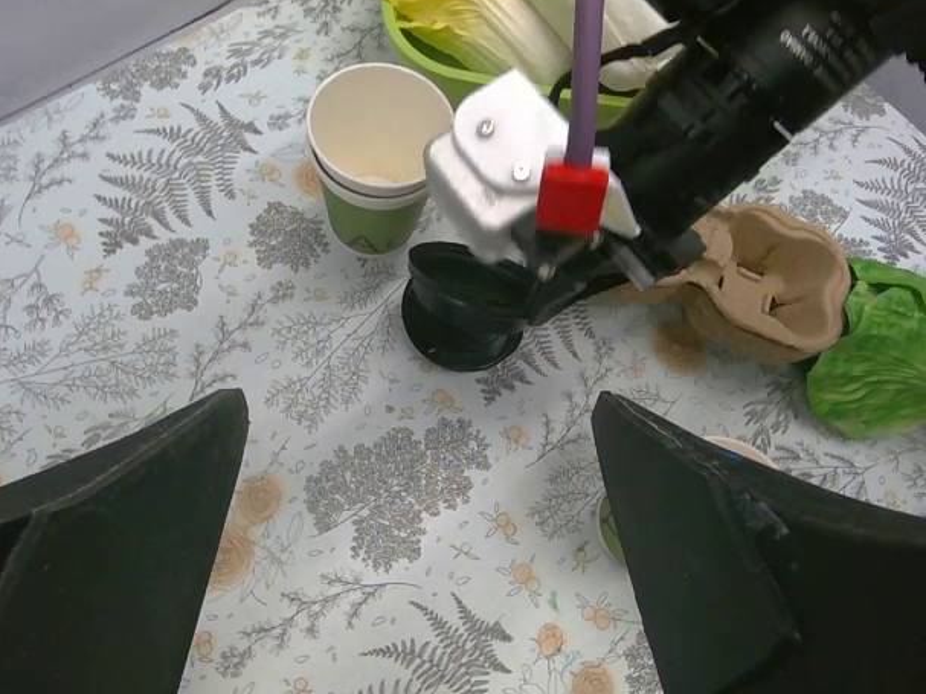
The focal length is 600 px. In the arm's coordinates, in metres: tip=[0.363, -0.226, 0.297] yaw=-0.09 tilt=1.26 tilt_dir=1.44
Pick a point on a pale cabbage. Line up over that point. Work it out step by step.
Pale cabbage: pixel (463, 8)
Where the gripper would land: (366, 509)
Gap right in the picture ~ 0.051 m
Gap up in the picture ~ 0.356 m
Picture right, in the arm's axes = (cos(yaw), sin(yaw)) = (cos(-0.09), sin(-0.09)) = (0.996, -0.090)
Picture up, in the arm's axes = (-sin(yaw), cos(yaw)) = (0.090, 0.996)
Move = gap right * picture right + gap up * picture up = 0.051 * (0.996, -0.090) + 0.356 * (0.090, 0.996) = (0.083, 0.350) m
New position = tip + move = (0.363, -0.226) + (0.083, 0.350) = (0.446, 0.124) m
Length of the move = sqrt(0.083**2 + 0.350**2) = 0.360 m
Already lined up (within 0.02 m)? 0.360 >= 0.02, so no
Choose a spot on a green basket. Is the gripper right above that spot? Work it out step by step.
Green basket: pixel (415, 54)
Where the gripper would land: (366, 509)
Gap right in the picture ~ 0.016 m
Gap up in the picture ~ 0.308 m
Picture right, in the arm's axes = (cos(yaw), sin(yaw)) = (cos(-0.09), sin(-0.09)) = (0.996, -0.090)
Picture up, in the arm's axes = (-sin(yaw), cos(yaw)) = (0.090, 0.996)
Move = gap right * picture right + gap up * picture up = 0.016 * (0.996, -0.090) + 0.308 * (0.090, 0.996) = (0.044, 0.305) m
New position = tip + move = (0.363, -0.226) + (0.044, 0.305) = (0.407, 0.079) m
Length of the move = sqrt(0.044**2 + 0.305**2) = 0.308 m
Lined up (within 0.02 m)? 0.308 >= 0.02, so no
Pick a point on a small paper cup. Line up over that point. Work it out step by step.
Small paper cup: pixel (374, 115)
Where the gripper would land: (366, 509)
Gap right in the picture ~ -0.011 m
Gap up in the picture ~ 0.239 m
Picture right, in the arm's axes = (cos(yaw), sin(yaw)) = (cos(-0.09), sin(-0.09)) = (0.996, -0.090)
Picture up, in the arm's axes = (-sin(yaw), cos(yaw)) = (0.090, 0.996)
Move = gap right * picture right + gap up * picture up = -0.011 * (0.996, -0.090) + 0.239 * (0.090, 0.996) = (0.011, 0.239) m
New position = tip + move = (0.363, -0.226) + (0.011, 0.239) = (0.374, 0.013) m
Length of the move = sqrt(0.011**2 + 0.239**2) = 0.239 m
Already lined up (within 0.02 m)? 0.239 >= 0.02, so no
